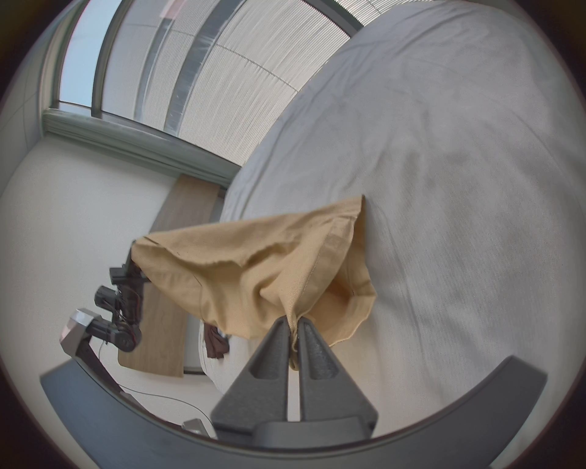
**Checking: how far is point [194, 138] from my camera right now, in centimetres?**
108.7

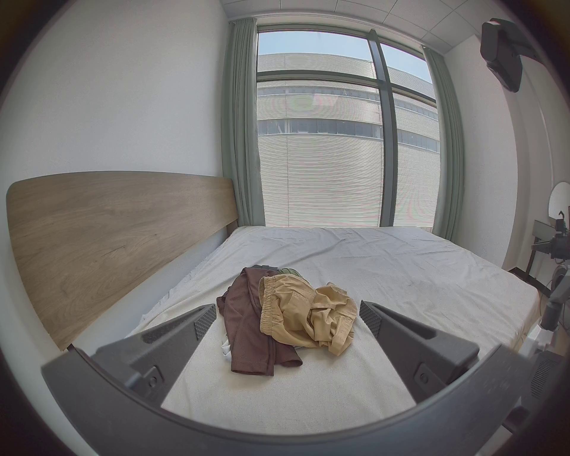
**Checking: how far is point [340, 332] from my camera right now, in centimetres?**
32.3

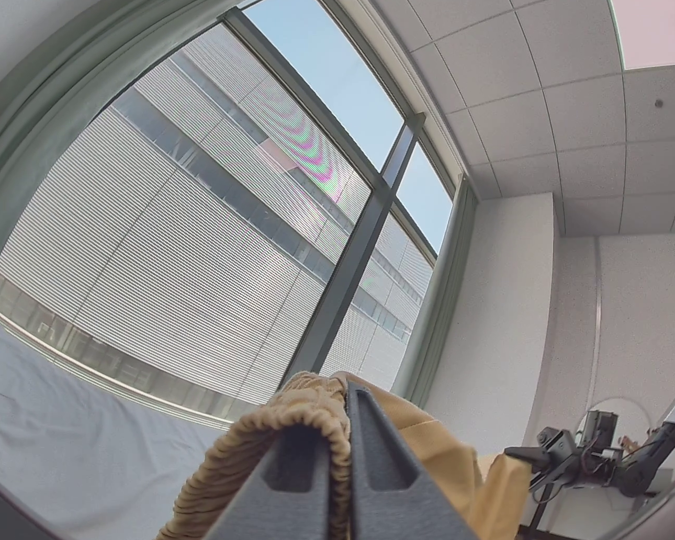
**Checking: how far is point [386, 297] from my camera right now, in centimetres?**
183.3

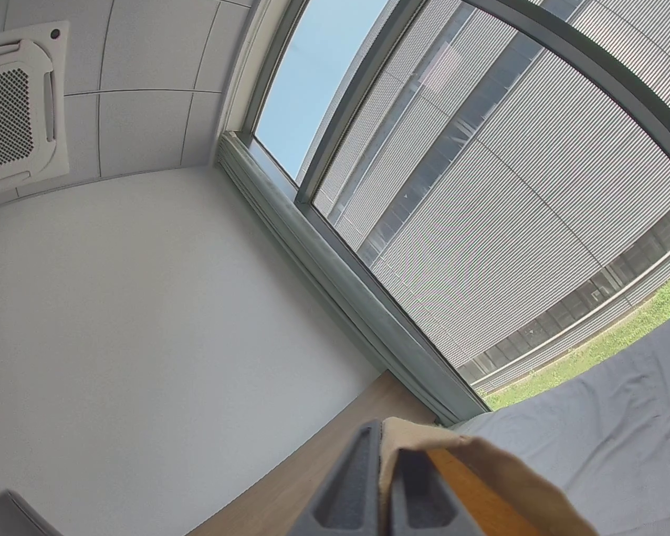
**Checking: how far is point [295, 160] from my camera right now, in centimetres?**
186.2

